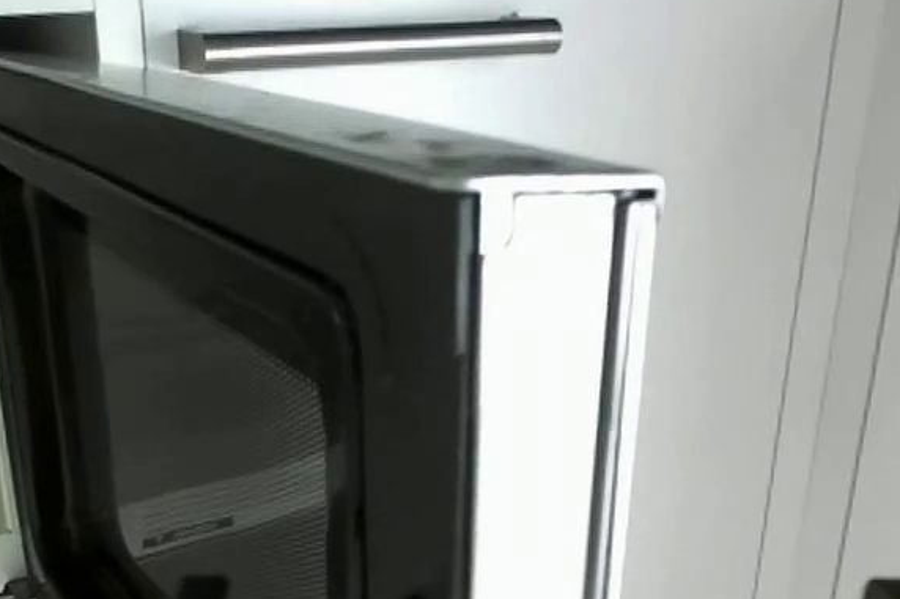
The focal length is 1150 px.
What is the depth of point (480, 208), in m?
0.169
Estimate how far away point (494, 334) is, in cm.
17.8
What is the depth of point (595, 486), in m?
0.198
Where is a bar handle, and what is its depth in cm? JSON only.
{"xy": [518, 33], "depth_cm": 52.1}
